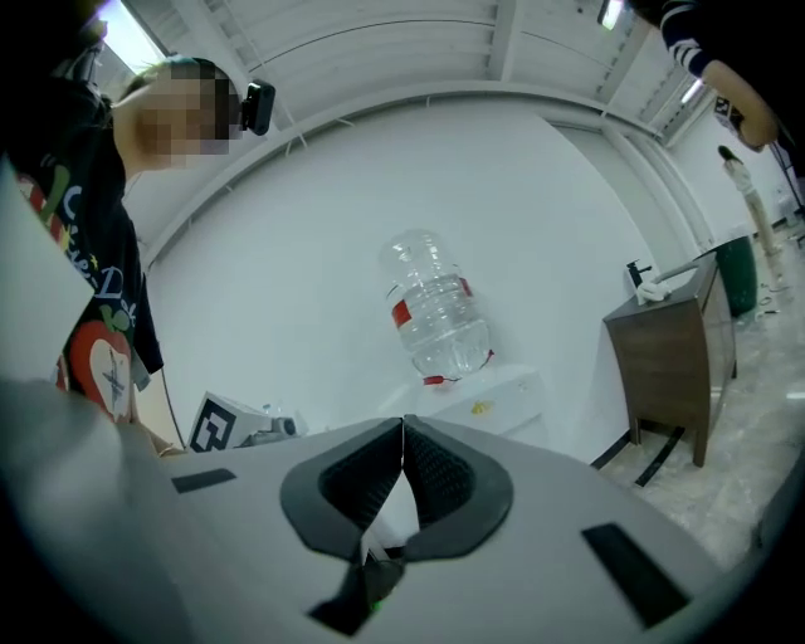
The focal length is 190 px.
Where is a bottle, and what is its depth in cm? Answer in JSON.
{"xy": [443, 330], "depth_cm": 45.5}
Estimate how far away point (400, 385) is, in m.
0.711
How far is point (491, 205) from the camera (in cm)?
81.1
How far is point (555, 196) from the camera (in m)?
0.795
